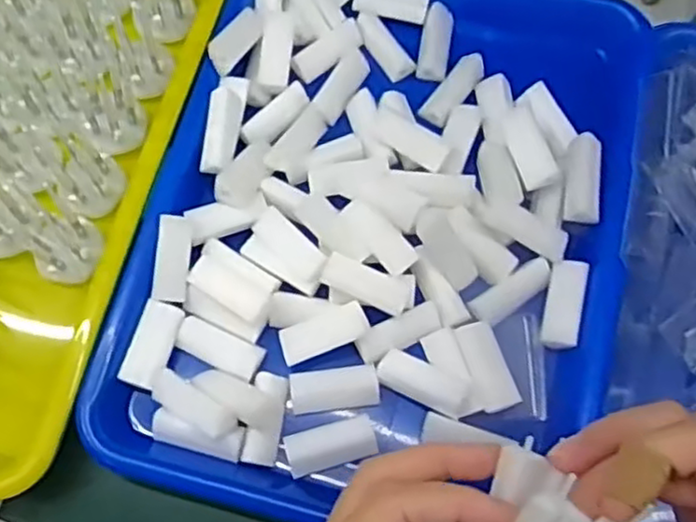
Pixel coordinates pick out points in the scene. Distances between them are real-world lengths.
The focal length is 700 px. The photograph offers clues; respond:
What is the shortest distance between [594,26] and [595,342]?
0.192m

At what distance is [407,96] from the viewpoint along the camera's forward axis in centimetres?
42.8

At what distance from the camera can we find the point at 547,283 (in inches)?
14.91

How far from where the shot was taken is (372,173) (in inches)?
15.43

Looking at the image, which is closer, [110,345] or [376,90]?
[110,345]

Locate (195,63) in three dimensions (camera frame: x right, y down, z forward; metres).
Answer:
(-0.089, -0.115, 0.406)

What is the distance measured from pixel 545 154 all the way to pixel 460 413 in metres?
0.145

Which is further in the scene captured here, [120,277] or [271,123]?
[271,123]

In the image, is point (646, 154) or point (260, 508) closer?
point (260, 508)

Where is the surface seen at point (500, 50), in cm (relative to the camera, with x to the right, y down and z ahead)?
(9.4, -13.1, 45.0)

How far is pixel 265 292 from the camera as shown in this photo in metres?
0.367

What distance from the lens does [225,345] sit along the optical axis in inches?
14.58

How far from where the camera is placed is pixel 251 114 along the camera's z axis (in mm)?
415

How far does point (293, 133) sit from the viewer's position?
0.402 meters

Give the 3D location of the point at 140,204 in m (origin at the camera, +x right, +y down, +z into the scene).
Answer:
(-0.113, -0.031, 0.376)

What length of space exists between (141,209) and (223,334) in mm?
82

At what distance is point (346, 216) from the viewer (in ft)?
1.225

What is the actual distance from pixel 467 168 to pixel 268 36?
139 millimetres

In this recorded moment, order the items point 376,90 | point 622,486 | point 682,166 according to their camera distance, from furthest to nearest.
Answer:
1. point 376,90
2. point 682,166
3. point 622,486

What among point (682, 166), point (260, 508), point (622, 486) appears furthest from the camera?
point (682, 166)

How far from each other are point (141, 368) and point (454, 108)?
227mm

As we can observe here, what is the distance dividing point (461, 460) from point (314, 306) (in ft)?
0.411

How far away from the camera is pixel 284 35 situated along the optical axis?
41.5 centimetres
